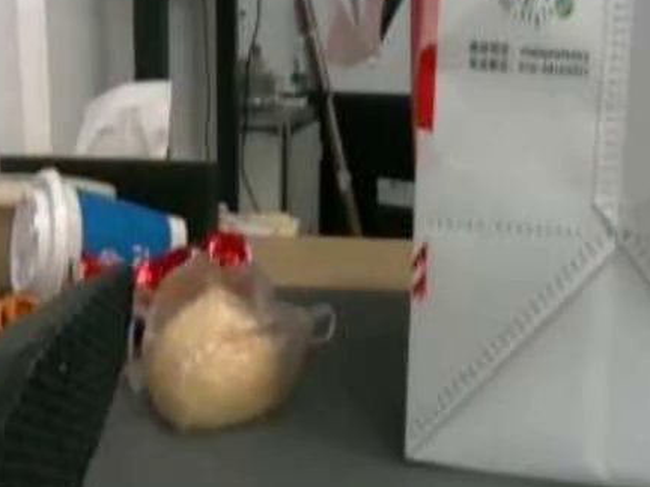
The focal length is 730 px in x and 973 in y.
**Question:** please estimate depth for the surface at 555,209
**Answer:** 13.0 inches

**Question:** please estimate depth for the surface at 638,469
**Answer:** 12.8 inches

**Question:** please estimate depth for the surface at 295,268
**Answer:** 29.6 inches

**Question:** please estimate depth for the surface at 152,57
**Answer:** 40.2 inches

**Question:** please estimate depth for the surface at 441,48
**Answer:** 13.2 inches

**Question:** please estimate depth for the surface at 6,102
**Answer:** 34.2 inches

